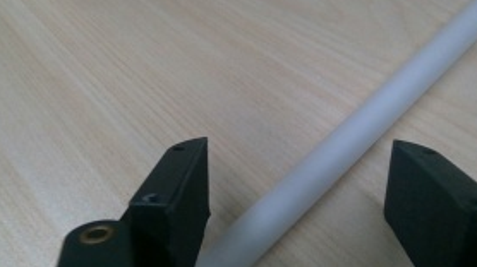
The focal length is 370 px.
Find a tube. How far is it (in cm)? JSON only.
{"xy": [229, 259], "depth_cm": 9.8}
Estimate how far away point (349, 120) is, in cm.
11.9
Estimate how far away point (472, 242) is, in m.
0.065
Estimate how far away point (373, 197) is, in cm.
11.1
